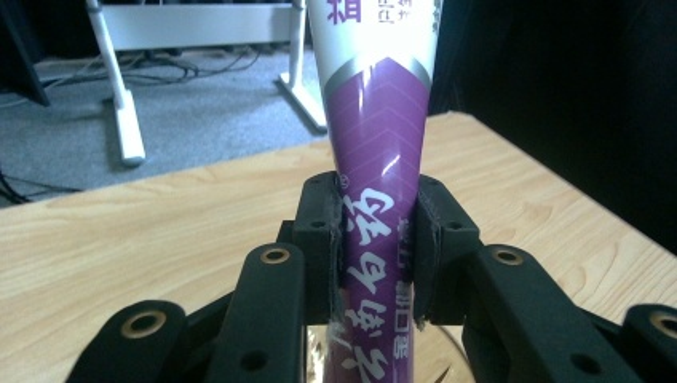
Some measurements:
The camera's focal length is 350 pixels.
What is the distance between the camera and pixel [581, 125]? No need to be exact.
104 cm

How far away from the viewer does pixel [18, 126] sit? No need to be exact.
126 cm

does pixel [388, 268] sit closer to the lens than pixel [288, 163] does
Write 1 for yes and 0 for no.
1

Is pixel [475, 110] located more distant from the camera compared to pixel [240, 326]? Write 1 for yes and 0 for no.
1

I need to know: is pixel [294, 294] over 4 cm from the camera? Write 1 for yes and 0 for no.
1

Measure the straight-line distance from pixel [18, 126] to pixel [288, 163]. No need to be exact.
146 cm

